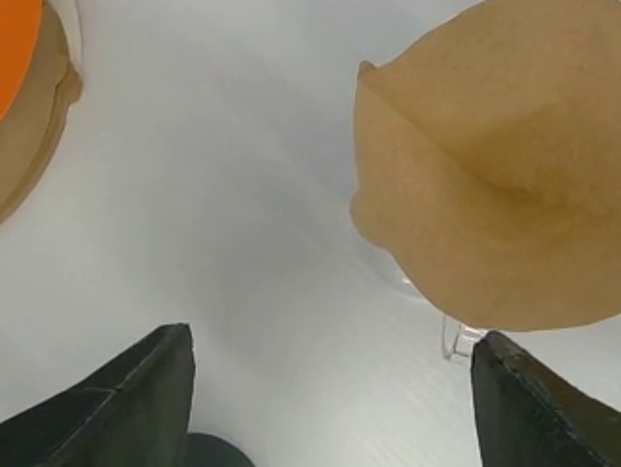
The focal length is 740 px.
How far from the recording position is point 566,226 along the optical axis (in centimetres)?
25.8

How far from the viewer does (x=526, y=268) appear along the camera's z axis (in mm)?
238

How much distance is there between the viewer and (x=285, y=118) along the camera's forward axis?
45.3 cm

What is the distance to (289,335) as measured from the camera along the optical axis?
441 mm

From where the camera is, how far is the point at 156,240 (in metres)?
0.45

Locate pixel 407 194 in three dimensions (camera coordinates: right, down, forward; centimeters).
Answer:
(3.1, -1.2, 23.7)

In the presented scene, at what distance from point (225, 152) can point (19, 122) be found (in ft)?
0.40

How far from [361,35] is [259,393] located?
0.23m

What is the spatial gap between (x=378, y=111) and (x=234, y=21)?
0.25 m

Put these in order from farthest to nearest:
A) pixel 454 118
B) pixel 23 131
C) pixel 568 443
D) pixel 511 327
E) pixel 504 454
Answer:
pixel 23 131, pixel 454 118, pixel 511 327, pixel 504 454, pixel 568 443

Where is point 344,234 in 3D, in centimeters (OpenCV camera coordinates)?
(2.1, 0.1, 44.7)

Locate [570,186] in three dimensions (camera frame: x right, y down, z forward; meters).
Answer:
(0.093, -0.017, 0.264)

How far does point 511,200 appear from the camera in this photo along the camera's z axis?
27.7 cm

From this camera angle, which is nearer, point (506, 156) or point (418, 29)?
point (506, 156)

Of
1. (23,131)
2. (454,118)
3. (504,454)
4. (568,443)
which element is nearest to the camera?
(568,443)

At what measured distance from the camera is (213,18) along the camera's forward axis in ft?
1.50

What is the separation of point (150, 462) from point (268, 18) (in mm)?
381

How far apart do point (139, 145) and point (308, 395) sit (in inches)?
7.14

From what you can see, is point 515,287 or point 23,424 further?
point 515,287

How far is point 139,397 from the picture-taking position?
0.362 ft

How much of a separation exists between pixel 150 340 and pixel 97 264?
1.058 ft

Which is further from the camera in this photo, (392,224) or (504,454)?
(392,224)

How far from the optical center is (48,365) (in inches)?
17.27
